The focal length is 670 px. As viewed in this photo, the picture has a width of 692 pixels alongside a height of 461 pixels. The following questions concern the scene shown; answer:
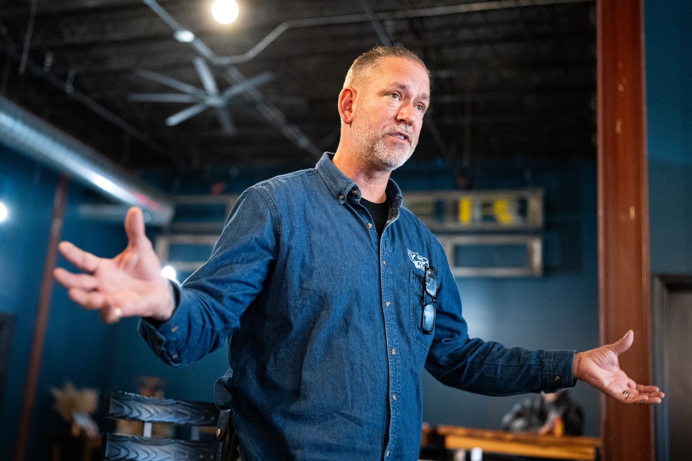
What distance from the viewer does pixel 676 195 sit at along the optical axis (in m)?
2.48

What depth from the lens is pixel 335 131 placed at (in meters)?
8.96

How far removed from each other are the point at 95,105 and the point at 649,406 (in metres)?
8.27

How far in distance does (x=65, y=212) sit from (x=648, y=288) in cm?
918

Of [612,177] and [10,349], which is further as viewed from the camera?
[10,349]

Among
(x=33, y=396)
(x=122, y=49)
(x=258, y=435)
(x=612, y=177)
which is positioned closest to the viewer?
(x=258, y=435)

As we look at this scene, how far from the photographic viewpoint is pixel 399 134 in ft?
5.66

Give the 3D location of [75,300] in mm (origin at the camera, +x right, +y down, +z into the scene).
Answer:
(-436, 113, 1083)

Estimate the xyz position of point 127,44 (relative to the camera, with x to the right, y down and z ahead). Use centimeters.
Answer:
(-243, -207, 748)

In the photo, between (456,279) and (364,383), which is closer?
(364,383)

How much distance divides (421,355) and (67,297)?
945cm

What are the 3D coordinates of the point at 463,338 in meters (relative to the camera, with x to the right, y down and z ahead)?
(0.33, 0.30, 1.89)

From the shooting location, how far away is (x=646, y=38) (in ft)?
8.48

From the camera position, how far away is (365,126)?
68.7 inches

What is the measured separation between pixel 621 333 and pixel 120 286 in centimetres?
167

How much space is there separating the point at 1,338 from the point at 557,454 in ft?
22.5

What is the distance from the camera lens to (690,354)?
253 cm

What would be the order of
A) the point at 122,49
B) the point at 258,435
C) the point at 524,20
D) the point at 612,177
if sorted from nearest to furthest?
the point at 258,435 → the point at 612,177 → the point at 524,20 → the point at 122,49

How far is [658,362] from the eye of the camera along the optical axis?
8.21ft

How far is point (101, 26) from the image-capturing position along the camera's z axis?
287 inches

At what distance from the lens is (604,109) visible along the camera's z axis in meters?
2.34

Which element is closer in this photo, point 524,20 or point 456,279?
point 524,20

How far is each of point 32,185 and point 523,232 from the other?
6.65m
